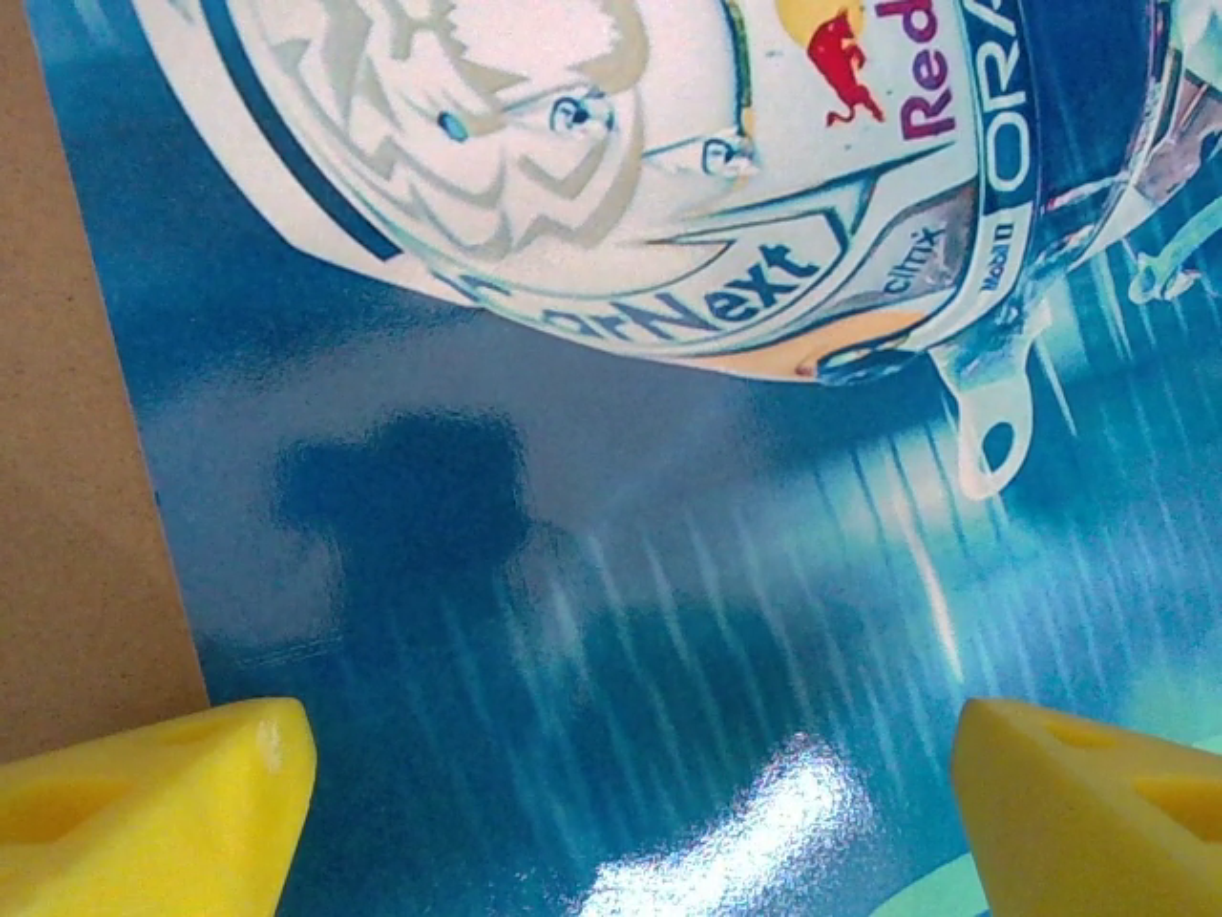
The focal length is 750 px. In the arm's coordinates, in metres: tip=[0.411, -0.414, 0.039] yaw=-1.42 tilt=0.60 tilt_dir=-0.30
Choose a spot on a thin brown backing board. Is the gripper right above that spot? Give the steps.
Thin brown backing board: at (96, 639)
Spot straight below the gripper: (603, 715)
Gap right in the picture ~ -0.064 m
Gap up in the picture ~ 0.014 m
Picture right, in the arm's axes = (cos(yaw), sin(yaw)) = (cos(-1.42), sin(-1.42)) = (0.150, -0.989)
Picture up, in the arm's axes = (-sin(yaw), cos(yaw)) = (0.989, 0.150)
Move = gap right * picture right + gap up * picture up = -0.064 * (0.150, -0.989) + 0.014 * (0.989, 0.150) = (0.004, 0.065) m
Goal = tip + move = (0.411, -0.414) + (0.004, 0.065) = (0.415, -0.349) m
Distance to move = sqrt(0.004**2 + 0.065**2) = 0.065 m
Lined up (within 0.02 m)? 0.065 >= 0.02, so no
